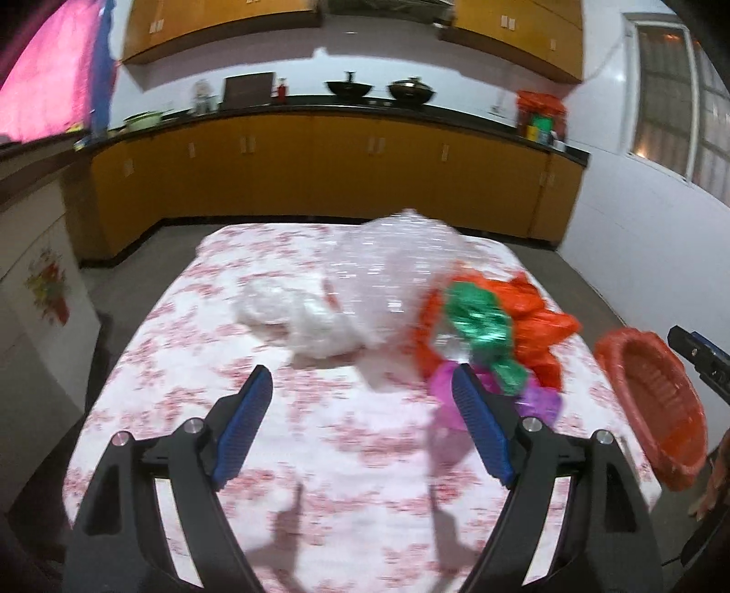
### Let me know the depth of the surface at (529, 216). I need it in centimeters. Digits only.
169.4

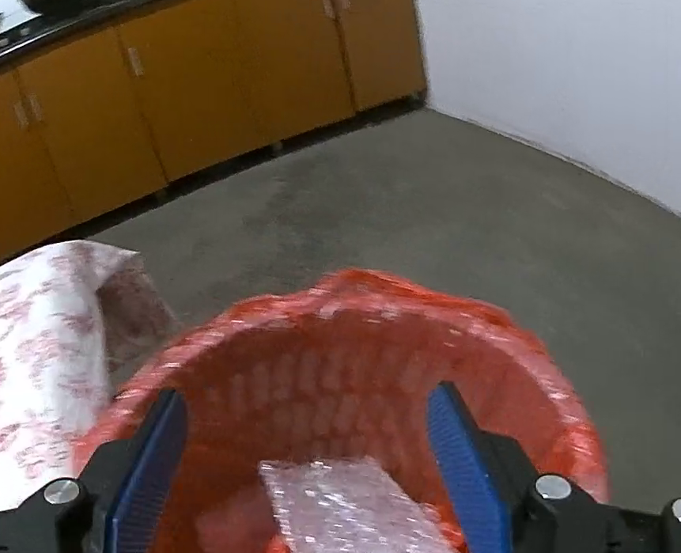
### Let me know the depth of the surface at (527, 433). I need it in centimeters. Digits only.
26.0

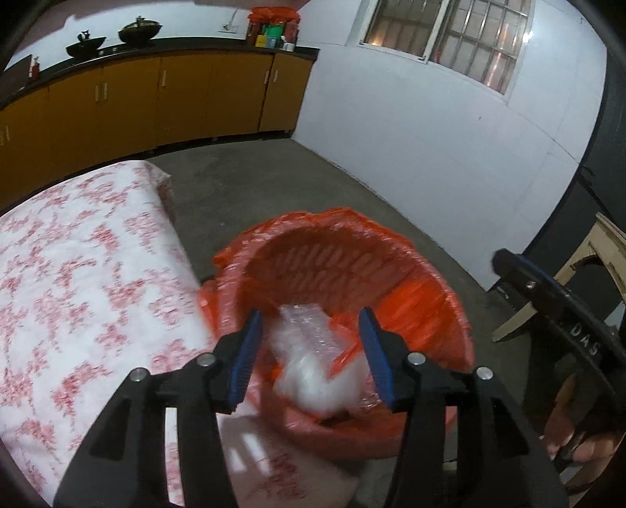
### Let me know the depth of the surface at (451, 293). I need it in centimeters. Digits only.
27.6

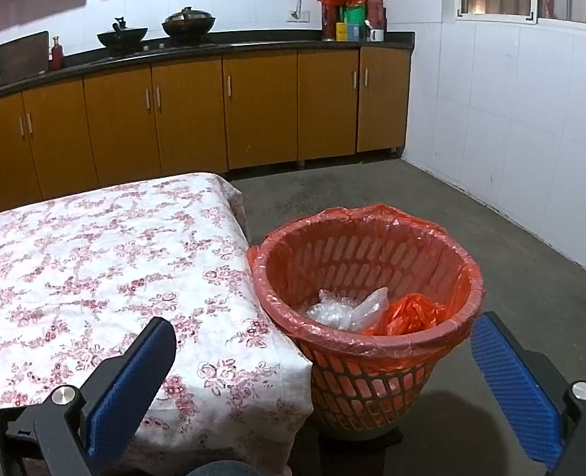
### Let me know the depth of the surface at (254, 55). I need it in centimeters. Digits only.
171.2

